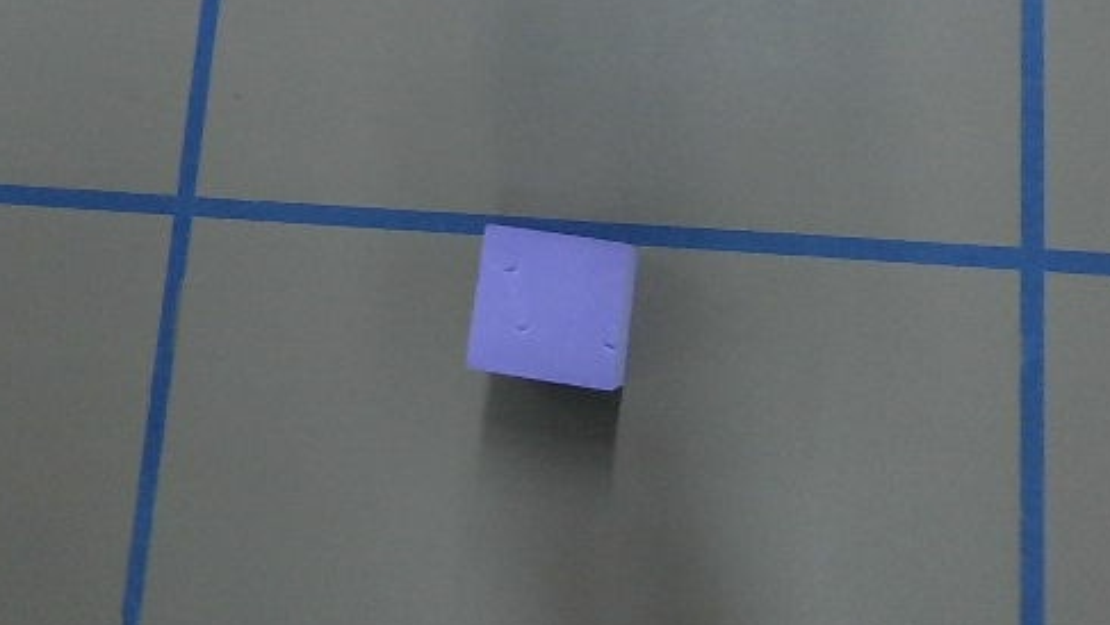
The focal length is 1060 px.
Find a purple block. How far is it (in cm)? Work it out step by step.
Pixel: (555, 295)
Endpoints: (477, 297), (628, 318)
Size in pixels = sqrt((628 - 477)**2 + (318 - 297)**2) = 152 px
Physical size ~ 6.3 cm
Distance from the camera = focal length * physical size / size in pixels = 1060 * 6.3 / 152 = 43.9 cm
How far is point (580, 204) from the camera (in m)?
0.50
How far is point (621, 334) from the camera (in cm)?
43.3
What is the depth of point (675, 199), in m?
0.50
